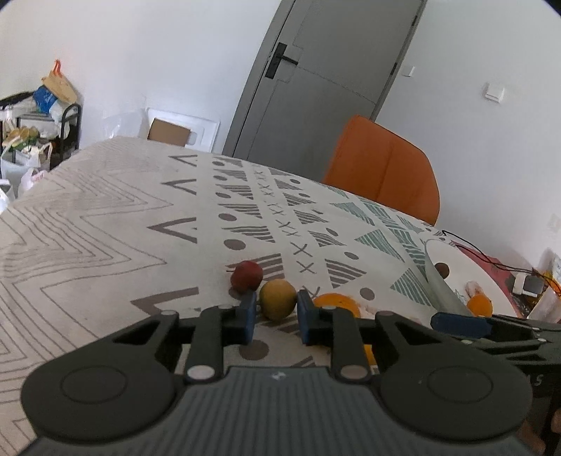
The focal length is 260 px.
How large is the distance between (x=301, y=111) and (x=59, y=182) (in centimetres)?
152.3

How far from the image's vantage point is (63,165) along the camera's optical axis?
219mm

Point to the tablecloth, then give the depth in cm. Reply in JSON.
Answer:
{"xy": [105, 225], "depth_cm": 17.9}

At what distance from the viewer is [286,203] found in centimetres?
33.2

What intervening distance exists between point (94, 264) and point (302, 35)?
1.614 metres

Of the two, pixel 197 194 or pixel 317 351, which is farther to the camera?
pixel 197 194

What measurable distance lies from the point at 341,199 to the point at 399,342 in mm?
380

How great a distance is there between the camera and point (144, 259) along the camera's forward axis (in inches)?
6.62

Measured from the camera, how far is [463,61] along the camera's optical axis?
877mm

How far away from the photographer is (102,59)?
101.6cm

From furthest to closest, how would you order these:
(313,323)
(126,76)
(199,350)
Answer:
(126,76)
(313,323)
(199,350)

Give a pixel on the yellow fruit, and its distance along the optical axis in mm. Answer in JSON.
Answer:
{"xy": [278, 299], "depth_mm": 151}

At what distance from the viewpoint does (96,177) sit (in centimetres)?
22.5

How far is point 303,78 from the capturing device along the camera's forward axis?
4.489 ft

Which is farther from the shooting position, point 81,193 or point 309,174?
point 309,174

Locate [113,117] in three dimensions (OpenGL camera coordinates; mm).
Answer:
(-926, 658, -1142)

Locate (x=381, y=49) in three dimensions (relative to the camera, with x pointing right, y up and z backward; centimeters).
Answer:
(67.6, 121.4, -130.2)

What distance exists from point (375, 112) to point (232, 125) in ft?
3.138

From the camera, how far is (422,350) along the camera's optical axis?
0.063 meters
